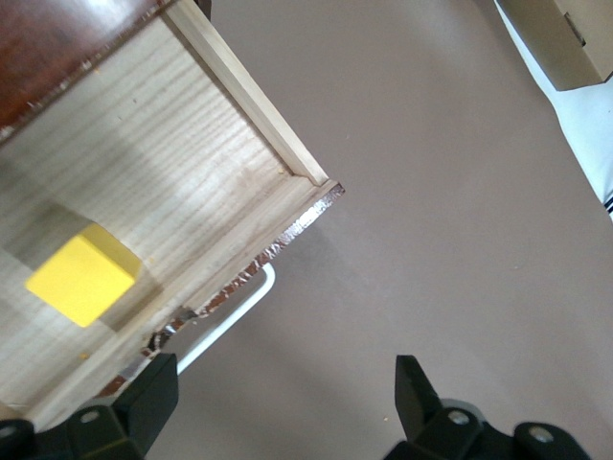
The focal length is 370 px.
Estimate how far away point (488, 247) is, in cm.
55.0
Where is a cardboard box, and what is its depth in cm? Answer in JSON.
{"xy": [565, 34], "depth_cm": 46.8}
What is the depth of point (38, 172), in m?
0.27
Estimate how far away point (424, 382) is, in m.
0.13
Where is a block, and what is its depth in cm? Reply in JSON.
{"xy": [82, 273], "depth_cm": 24.9}
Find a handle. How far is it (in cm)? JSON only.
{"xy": [230, 316], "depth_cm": 30.8}
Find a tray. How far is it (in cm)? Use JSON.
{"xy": [201, 162], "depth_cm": 30.8}
